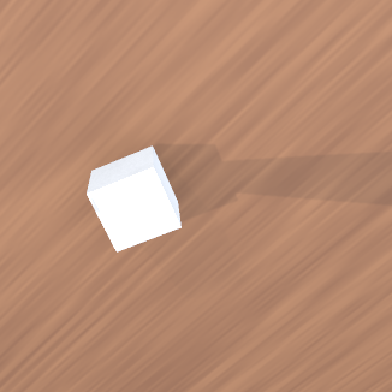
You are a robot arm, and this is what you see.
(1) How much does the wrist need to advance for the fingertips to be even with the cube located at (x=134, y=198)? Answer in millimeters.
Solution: Approximately 42mm
